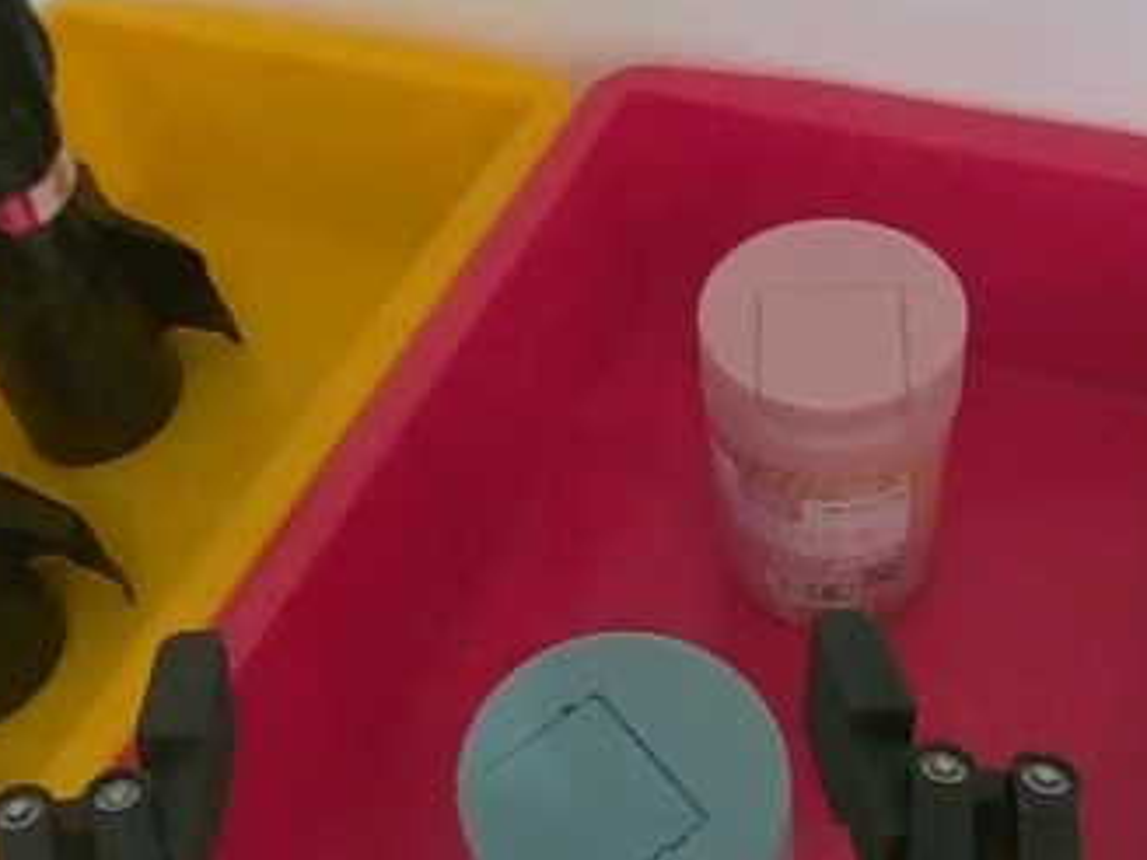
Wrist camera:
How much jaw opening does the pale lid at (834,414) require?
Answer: 4.8 centimetres, roughly.
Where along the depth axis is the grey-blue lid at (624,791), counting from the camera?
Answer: Maybe 20.0 centimetres.
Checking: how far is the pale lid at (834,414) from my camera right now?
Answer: I'd estimate 24.6 centimetres.
